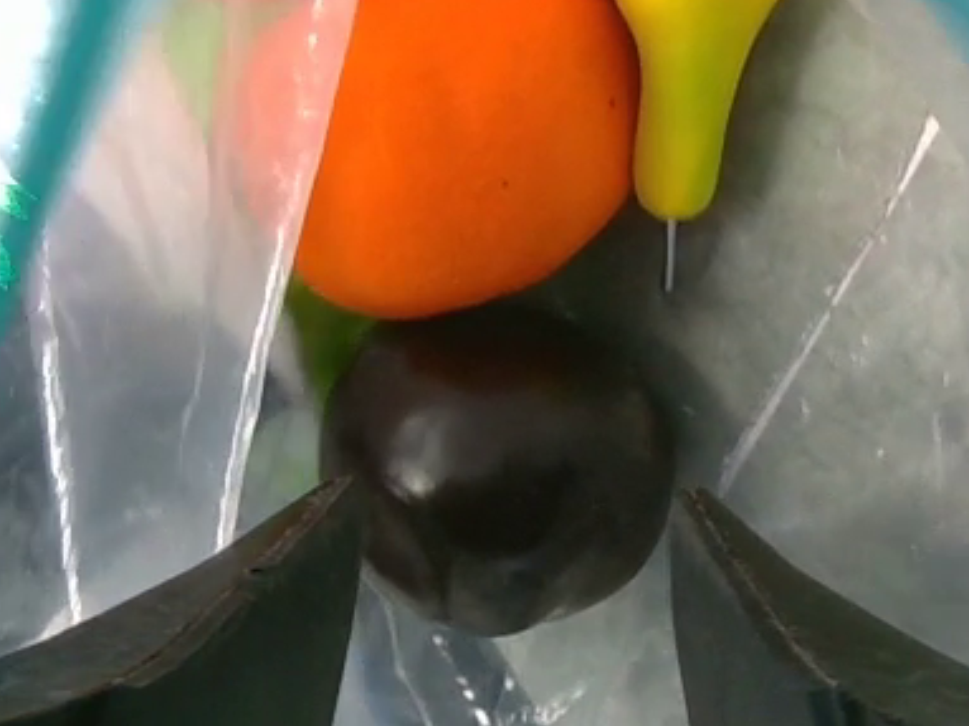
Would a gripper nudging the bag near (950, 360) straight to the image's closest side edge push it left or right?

Right

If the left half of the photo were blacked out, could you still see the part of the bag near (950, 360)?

Yes

